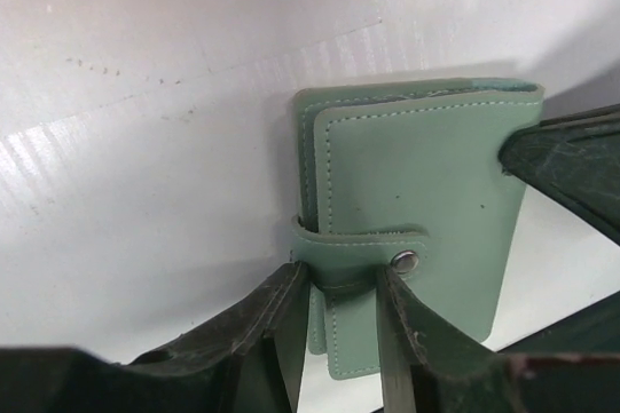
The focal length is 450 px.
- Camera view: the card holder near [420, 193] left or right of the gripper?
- right
